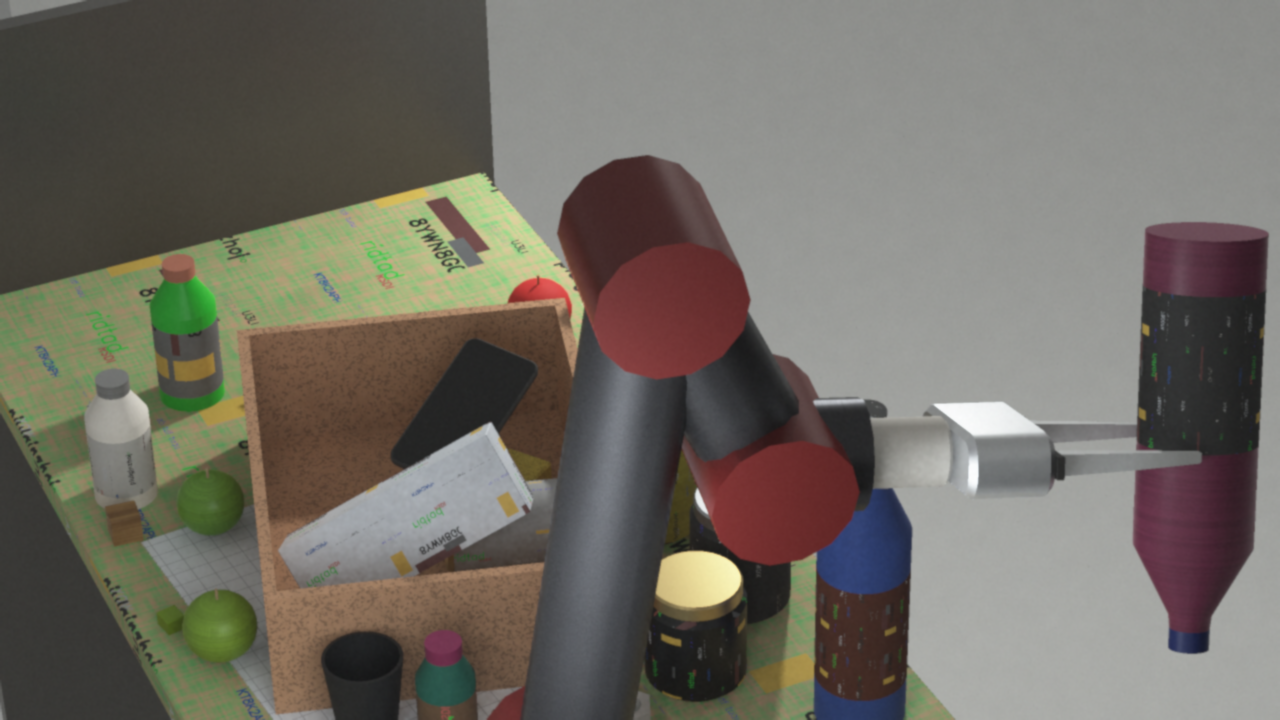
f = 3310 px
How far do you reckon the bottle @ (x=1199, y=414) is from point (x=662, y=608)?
54 cm.
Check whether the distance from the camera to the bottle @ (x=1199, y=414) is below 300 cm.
Yes.
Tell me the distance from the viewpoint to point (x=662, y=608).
270 cm.
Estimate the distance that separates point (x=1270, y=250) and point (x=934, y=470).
283 cm.
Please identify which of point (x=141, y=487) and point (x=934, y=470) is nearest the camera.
Point (x=934, y=470).
